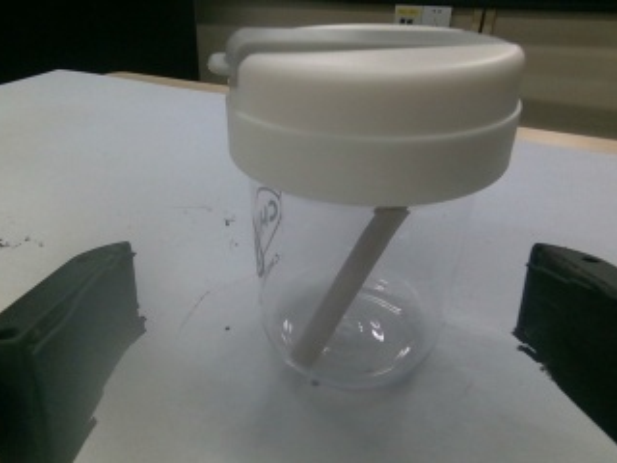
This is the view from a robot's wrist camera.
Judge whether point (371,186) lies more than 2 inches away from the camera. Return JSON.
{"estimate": true}
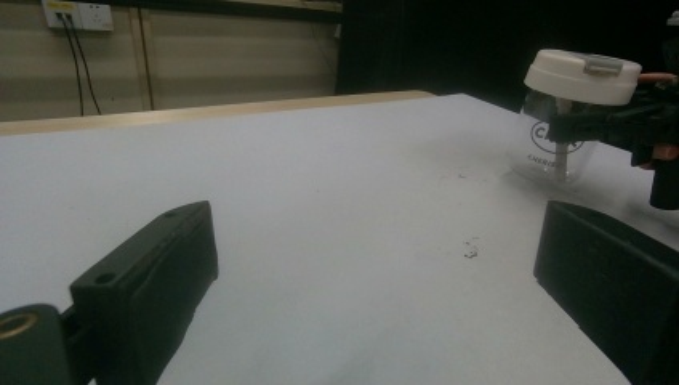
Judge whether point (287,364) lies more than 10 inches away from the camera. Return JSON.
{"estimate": false}
